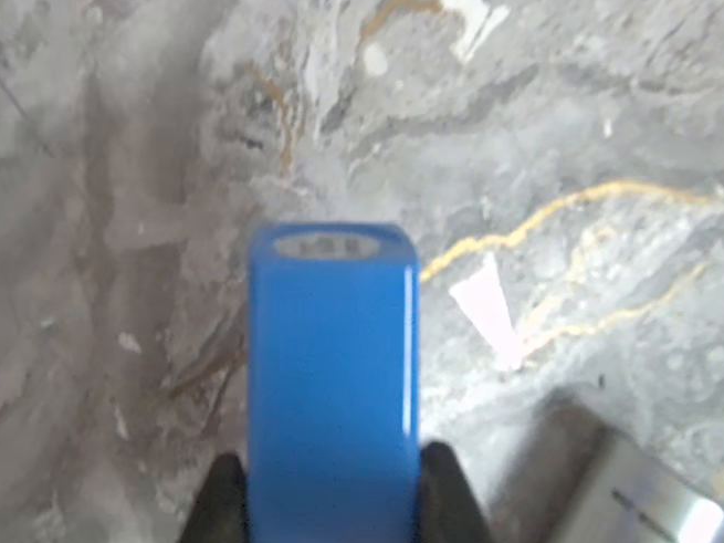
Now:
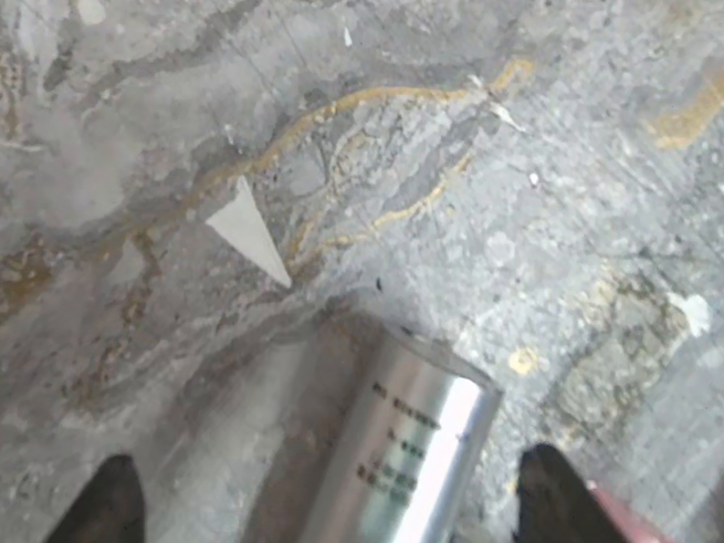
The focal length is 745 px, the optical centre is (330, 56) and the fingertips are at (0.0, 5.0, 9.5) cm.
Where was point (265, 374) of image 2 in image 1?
[482, 454]
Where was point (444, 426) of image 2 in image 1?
out of view
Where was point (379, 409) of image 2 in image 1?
[622, 520]
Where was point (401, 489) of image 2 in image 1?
out of view
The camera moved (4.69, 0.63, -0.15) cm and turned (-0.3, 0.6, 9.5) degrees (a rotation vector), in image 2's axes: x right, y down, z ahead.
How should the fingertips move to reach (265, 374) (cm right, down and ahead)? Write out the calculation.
Same point in image 1: (482, 454)
Lens distortion: small
Corrected for the turn = (482, 454) rotated by (0.3, -0.6, -9.5) degrees = (536, 418)
Parallax in x = 536 - 265 = 271 px
Pixels from centre = 536 - 330 = 206 px
Depth = (focal length * move right - pixels from centre * move ahead) / parallax = (745 * 4.69 - 206 * (-0.15)) / 271 = (3494.05 - (-30.9)) / 271 = 3524.95 / 271 = 13.0 cm
Right of the camera: about -1.1 cm
Down from the camera: about 5.2 cm
From the fingertips = (right, down, depth) - fingertips = (-1.1, 5.2, 13.0) - (0.0, 5.0, 9.5) = (-1.1, 0.2, 3.5) cm
Between the fingers? no
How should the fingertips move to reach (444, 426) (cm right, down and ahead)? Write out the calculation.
Same point in image 1: out of view, so can't triangulate
Depth: about 11.8 cm
Right of the camera: about 1.8 cm
Down from the camera: about 5.5 cm
From the fingertips = (right, down, depth) - fingertips = (1.8, 5.5, 11.8) - (0.0, 5.0, 9.5) = (1.8, 0.5, 2.3) cm
Between the fingers? no
